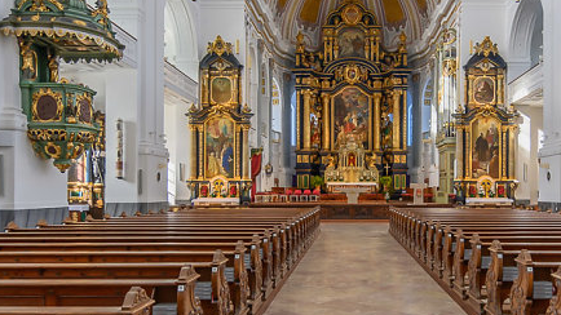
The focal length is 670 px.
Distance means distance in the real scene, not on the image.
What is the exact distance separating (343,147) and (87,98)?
1950 cm

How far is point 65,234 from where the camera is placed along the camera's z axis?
22.3 ft

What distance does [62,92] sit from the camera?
28.7ft

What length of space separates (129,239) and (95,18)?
3.46 m

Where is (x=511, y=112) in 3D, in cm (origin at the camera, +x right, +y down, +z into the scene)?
(665, -127, 1856)

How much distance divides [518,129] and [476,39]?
9.91ft

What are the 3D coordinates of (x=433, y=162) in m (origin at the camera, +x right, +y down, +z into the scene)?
(6.17, 0.17, 26.39)

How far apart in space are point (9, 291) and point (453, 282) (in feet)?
14.4

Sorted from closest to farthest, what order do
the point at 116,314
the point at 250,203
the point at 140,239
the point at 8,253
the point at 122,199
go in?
the point at 116,314, the point at 8,253, the point at 140,239, the point at 122,199, the point at 250,203

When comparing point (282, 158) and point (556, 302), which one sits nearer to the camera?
point (556, 302)

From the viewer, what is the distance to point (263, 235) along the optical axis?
6628 mm

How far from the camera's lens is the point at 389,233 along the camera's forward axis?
1474cm

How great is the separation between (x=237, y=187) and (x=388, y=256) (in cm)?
1014

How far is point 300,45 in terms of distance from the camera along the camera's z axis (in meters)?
31.3

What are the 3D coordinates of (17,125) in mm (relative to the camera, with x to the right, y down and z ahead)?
(-3098, -409, 8465)

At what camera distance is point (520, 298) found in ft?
14.5

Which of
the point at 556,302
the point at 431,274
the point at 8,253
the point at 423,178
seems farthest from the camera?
the point at 423,178

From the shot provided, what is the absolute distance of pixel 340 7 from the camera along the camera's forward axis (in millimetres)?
31275

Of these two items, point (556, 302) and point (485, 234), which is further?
point (485, 234)

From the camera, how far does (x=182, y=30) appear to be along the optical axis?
64.8ft

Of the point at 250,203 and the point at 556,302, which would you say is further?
the point at 250,203

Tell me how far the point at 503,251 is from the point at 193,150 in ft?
49.5

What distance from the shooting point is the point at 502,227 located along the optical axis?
754 centimetres
